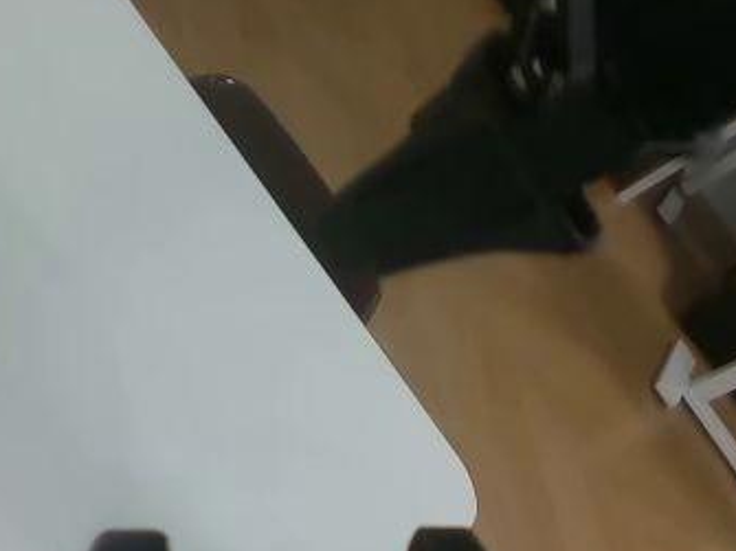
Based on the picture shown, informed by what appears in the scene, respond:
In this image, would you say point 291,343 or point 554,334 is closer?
point 291,343

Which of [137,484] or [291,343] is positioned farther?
[291,343]

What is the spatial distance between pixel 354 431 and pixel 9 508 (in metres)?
0.202

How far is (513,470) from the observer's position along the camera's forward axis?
253.7 centimetres

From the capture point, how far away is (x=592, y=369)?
3.027m

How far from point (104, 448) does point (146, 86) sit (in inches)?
7.48

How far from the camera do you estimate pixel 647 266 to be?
3603 mm

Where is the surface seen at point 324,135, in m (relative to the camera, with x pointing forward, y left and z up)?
(2.600, 0.086, 0.274)

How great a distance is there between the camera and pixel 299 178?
118.6cm

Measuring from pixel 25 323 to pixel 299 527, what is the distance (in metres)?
0.138

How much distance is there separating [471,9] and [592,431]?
120.8 cm

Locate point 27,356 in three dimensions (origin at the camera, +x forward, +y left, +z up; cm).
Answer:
(42.9, 11.2, -2.7)

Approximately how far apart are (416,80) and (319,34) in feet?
1.120

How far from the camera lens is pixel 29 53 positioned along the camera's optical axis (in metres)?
0.512

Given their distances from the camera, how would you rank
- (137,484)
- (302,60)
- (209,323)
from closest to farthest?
(137,484), (209,323), (302,60)

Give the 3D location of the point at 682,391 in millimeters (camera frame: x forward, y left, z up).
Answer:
(3442, -784, -294)

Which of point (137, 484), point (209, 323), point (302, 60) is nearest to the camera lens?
point (137, 484)

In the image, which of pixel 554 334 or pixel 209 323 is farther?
pixel 554 334

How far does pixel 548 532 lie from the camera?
99.54 inches

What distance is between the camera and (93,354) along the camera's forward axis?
0.457m

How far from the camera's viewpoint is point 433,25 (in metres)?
3.273

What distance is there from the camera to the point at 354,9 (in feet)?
9.743

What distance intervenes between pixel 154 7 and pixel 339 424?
1.914 m
